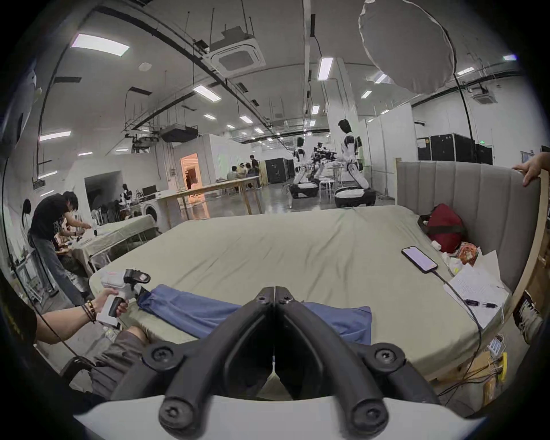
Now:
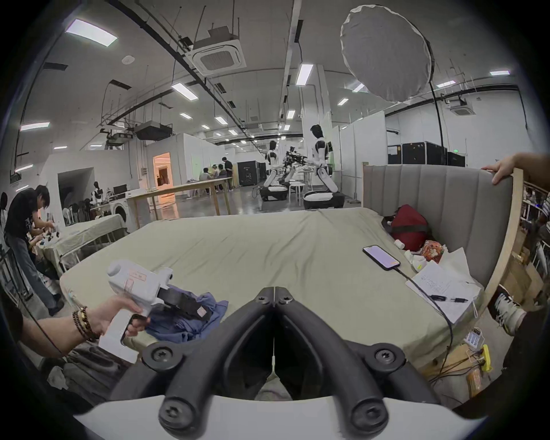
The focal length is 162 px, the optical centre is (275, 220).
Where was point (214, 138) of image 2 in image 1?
[240, 137]
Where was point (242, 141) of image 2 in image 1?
[268, 138]
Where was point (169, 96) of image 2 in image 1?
[192, 99]
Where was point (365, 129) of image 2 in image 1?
[393, 122]
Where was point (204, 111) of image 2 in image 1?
[227, 111]
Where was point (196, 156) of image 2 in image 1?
[224, 155]
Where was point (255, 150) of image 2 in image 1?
[282, 147]
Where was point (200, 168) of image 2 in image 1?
[229, 166]
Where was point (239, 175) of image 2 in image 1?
[267, 173]
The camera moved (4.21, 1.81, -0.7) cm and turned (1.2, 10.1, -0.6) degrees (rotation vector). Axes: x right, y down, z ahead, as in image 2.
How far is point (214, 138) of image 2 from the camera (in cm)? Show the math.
In image 1: (240, 137)
Lens distortion: too large to triangulate
Depth ≈ 763.4 cm
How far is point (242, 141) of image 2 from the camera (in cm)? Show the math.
In image 1: (268, 138)
Lens distortion: too large to triangulate
Depth ≈ 773.3 cm
